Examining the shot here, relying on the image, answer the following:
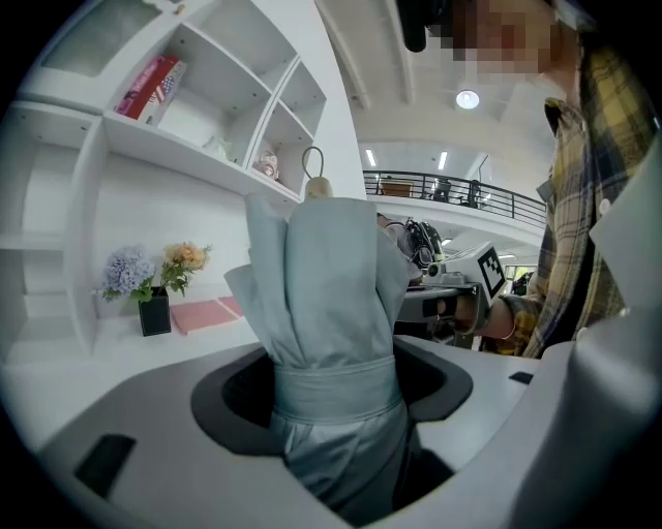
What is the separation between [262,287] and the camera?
3.05 inches

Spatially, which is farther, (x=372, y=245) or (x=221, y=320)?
(x=221, y=320)

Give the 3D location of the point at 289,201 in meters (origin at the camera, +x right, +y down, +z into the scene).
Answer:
(-0.190, -0.272, 0.640)

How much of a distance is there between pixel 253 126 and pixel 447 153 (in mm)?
6157

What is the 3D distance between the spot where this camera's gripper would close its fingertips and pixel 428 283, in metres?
0.166

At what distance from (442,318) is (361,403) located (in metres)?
0.137

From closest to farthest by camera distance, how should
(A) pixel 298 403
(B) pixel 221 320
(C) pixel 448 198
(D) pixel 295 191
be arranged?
(A) pixel 298 403, (B) pixel 221 320, (D) pixel 295 191, (C) pixel 448 198

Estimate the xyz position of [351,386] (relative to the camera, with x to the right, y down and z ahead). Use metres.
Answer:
(0.010, 0.064, 0.069)

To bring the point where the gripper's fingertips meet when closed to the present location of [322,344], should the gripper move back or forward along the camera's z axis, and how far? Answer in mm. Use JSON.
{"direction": "back", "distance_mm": 37}

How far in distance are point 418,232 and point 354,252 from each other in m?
1.362

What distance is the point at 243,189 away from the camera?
0.542 metres

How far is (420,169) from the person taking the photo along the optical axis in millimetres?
4677

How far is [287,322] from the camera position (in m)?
0.074

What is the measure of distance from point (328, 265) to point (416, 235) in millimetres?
1367

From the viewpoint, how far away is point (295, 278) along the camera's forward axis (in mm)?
79

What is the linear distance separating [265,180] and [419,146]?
5.687 meters

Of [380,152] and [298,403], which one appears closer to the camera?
[298,403]

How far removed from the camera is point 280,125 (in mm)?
516

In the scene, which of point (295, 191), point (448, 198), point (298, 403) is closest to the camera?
point (298, 403)

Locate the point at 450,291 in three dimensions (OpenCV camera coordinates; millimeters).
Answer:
(128, 30, 146)

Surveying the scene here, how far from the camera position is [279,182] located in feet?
2.181

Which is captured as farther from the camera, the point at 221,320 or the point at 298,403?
the point at 221,320

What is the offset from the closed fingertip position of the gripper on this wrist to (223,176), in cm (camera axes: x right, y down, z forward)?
(-36.5, -34.4, 30.3)

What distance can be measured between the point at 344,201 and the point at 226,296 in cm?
77.0

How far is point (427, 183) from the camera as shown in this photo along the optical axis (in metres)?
3.761

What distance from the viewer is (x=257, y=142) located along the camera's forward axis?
38.7 centimetres

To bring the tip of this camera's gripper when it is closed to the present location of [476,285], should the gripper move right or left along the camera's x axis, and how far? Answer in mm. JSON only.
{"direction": "right", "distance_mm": 149}
